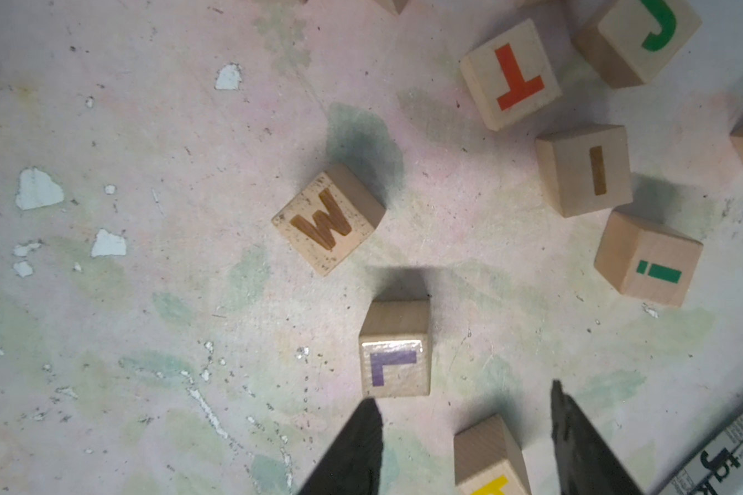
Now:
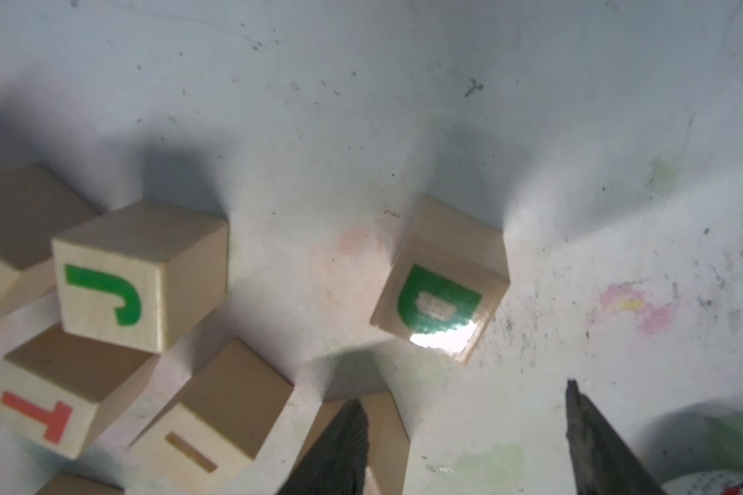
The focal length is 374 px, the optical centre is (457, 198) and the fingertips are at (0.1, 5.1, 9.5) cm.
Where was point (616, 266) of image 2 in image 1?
out of view
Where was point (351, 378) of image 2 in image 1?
[645, 202]
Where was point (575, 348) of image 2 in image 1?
out of view
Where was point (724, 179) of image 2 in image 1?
out of view
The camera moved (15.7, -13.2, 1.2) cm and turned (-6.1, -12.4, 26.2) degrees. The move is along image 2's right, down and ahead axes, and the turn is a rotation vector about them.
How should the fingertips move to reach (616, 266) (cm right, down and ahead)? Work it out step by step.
Match in image 1: out of view, so can't triangulate
Depth ≈ 12.8 cm
Right of the camera ≈ 5.4 cm
Down from the camera ≈ 2.1 cm
From the fingertips = (right, down, depth) - fingertips = (5.4, 2.1, 12.8) - (0.1, 5.1, 9.5) = (5.3, -3.0, 3.3) cm
Between the fingers? no
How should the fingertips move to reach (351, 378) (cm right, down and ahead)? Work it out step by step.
Match in image 1: (645, 202)
Lens distortion: small
Without the rotation = (645, 202) rotated by (6.1, 12.4, -26.2) degrees = (731, 43)
Disparity in x = 731 - 351 = 380 px
Pixels from centre = 731 - 457 = 274 px
Depth = (focal length · move right - pixels from centre · move ahead) / disparity = (374 · 15.7 - 274 · 1.2) / 380 = (5871.8 - 328.8) / 380 = 5543 / 380 = 14.6 cm
Right of the camera ≈ -4.1 cm
Down from the camera ≈ 6.6 cm
From the fingertips = (right, down, depth) - fingertips = (-4.1, 6.6, 14.6) - (0.1, 5.1, 9.5) = (-4.2, 1.5, 5.1) cm
Between the fingers? no
